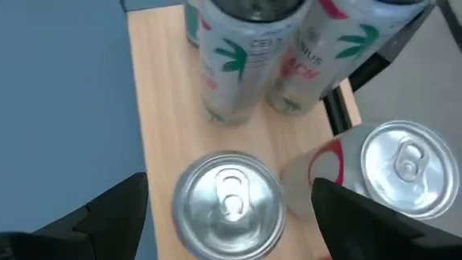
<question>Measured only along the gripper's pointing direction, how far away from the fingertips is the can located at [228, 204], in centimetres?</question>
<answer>1.5</answer>
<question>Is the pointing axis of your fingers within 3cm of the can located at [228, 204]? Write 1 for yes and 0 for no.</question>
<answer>1</answer>
